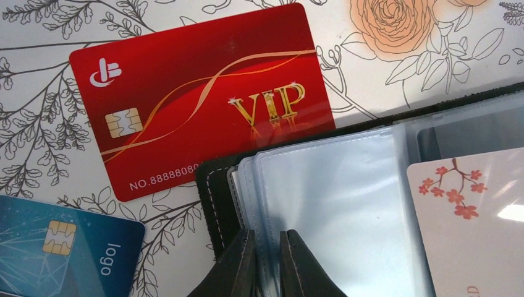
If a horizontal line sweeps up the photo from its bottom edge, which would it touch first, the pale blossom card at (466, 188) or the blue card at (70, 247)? The blue card.
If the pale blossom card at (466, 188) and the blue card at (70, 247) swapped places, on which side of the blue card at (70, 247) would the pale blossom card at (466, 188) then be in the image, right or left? Left.
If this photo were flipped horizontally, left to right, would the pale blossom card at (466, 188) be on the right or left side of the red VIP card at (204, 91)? Left.
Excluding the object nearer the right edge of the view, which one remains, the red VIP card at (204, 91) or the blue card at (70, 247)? The blue card.
